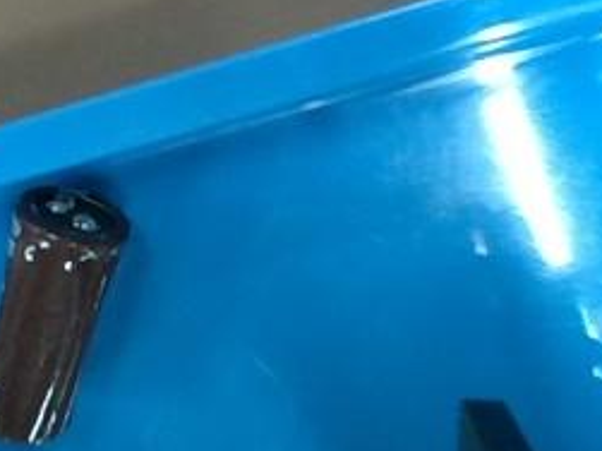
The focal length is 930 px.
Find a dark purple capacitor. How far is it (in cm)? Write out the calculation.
Location: (68, 233)
Edge pixels: (19, 441), (78, 193)
Size in pixels = sqrt((78 - 19)^2 + (441 - 193)^2) = 255 px
Actual size ≈ 6.4 cm
Depth = focal length * actual size / size in pixels = 930 * 6.4 / 255 = 23.3 cm
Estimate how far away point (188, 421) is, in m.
0.259
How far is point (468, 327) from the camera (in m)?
0.246
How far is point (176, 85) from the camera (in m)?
0.205
